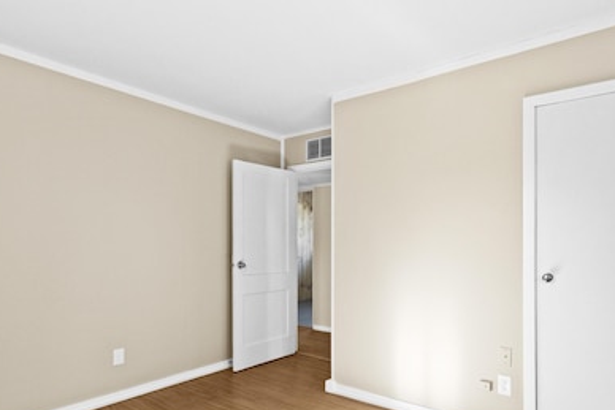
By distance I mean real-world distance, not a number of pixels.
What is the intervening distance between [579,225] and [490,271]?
581 mm

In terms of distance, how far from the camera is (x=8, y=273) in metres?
2.80

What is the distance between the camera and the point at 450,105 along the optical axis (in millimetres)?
2902

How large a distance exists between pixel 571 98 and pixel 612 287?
111 cm

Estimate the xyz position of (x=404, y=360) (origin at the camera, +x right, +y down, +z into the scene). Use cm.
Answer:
(74, 117, 297)

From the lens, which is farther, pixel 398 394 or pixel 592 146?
pixel 398 394

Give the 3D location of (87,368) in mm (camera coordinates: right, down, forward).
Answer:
(-1633, 1237, 3122)

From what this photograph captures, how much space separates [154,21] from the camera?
2528 millimetres

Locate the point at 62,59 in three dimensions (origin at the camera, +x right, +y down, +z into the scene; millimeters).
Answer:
(-1691, -998, 3088)

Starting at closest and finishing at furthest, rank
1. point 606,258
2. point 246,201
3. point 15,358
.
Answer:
point 606,258, point 15,358, point 246,201

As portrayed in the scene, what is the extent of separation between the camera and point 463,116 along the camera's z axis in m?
2.83

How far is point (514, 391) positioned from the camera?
245cm

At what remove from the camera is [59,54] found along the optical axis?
3012mm

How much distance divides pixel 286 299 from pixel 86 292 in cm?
198

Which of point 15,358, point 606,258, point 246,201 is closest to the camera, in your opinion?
point 606,258

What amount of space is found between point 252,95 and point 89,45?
1.23 meters

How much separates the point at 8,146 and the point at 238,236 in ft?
6.23

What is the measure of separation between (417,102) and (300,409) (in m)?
2.46

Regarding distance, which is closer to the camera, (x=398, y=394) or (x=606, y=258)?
(x=606, y=258)

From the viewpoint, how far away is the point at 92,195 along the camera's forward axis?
3.27m

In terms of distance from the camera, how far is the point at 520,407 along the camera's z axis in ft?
7.94

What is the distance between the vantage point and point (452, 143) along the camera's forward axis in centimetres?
286

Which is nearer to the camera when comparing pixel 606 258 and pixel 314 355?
pixel 606 258
